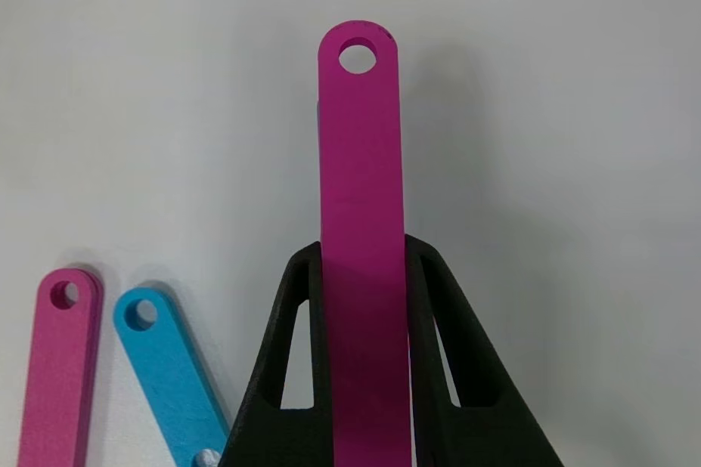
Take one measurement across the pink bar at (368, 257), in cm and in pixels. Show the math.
Actual size ~ 2.0 cm
Edges: (322, 259), (405, 256)
Apparent size = sqrt((405 - 322)**2 + (259 - 256)**2) = 83 px
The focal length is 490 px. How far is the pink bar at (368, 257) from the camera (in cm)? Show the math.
Distance from the camera = focal length * actual size / apparent size = 490 * 2.0 / 83 = 11.8 cm
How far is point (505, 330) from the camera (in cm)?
15.6
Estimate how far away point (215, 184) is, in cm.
16.1
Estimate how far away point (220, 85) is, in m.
0.163
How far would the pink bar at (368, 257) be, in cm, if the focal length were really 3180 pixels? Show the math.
Distance from the camera = focal length * actual size / apparent size = 3180 * 2.0 / 83 = 76.6 cm
